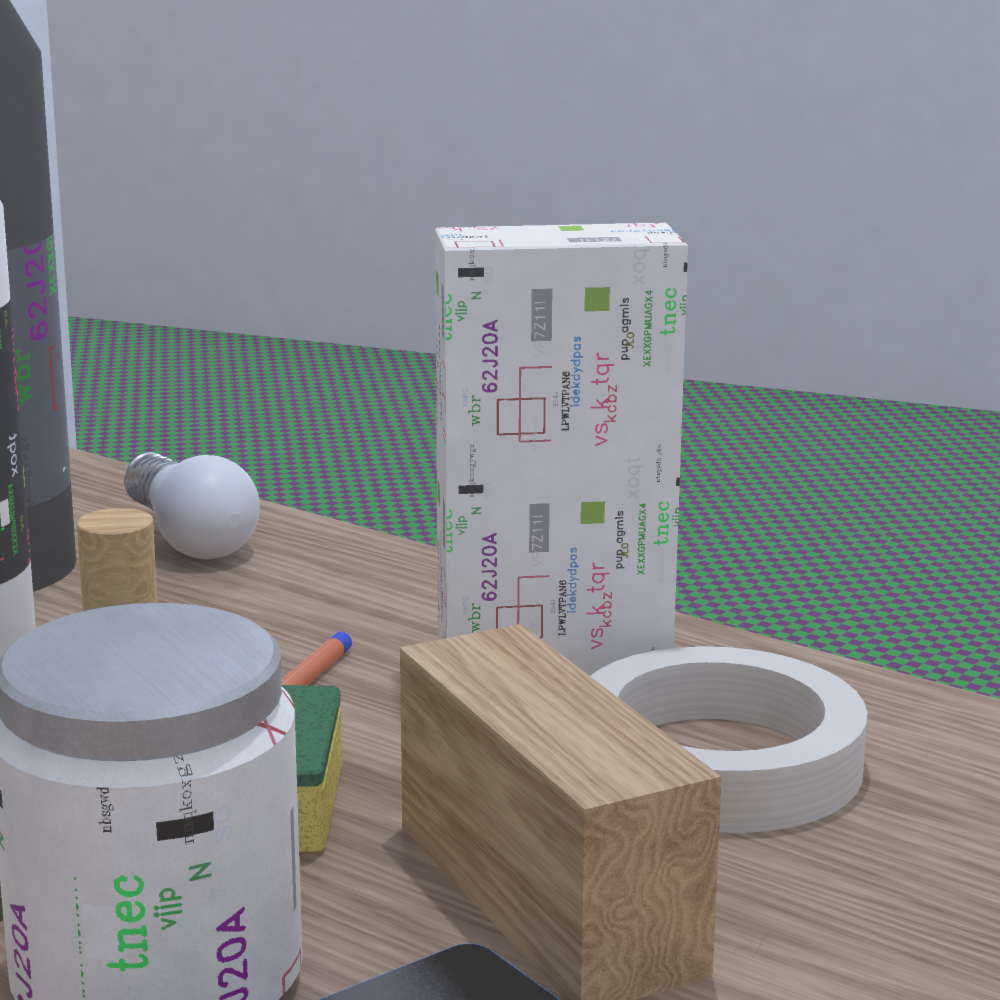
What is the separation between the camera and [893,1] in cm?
328.2

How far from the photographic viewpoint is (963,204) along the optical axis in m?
3.34

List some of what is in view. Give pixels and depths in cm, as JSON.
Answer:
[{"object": "block", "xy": [560, 814], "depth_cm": 59.8}]

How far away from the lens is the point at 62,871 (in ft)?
1.86

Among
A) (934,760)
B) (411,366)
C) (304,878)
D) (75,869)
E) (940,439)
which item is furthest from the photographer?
(411,366)

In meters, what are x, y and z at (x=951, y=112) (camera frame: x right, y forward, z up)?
(0.727, 3.305, 0.624)

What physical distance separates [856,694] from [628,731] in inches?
6.30

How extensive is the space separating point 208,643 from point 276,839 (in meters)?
0.06

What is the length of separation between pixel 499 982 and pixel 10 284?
1.340 ft

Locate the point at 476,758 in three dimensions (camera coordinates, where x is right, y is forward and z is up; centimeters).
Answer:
(-0.7, 64.7, -8.1)

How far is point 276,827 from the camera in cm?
58.6

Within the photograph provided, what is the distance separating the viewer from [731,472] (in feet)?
10.25

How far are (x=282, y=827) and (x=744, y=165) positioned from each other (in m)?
2.97

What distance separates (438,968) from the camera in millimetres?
615

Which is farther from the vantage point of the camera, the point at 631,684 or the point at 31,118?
the point at 31,118

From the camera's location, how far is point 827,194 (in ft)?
11.21

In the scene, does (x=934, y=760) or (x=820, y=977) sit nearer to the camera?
(x=820, y=977)

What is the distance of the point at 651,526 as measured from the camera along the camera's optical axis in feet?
2.60
